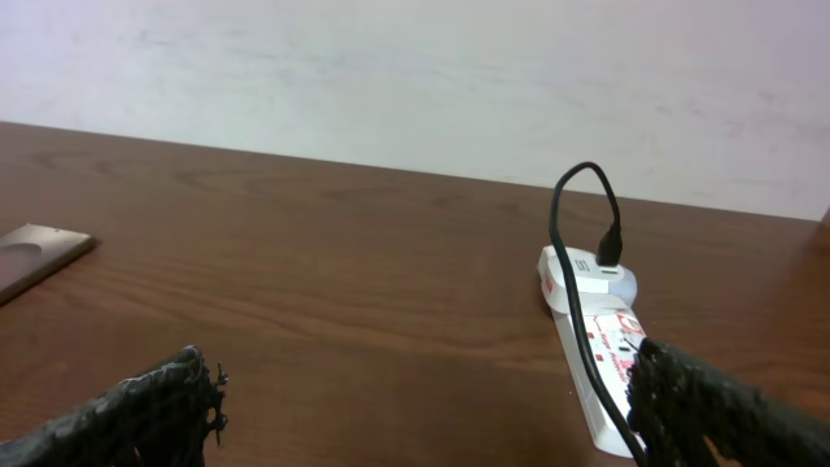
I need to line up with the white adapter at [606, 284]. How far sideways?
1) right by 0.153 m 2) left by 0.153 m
1)
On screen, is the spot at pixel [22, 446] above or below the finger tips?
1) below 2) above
1)
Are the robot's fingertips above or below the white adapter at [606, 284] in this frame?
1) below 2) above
1)
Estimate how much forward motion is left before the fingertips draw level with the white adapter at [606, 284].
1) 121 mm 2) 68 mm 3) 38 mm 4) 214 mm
4)
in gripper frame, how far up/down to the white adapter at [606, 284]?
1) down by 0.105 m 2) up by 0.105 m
1)
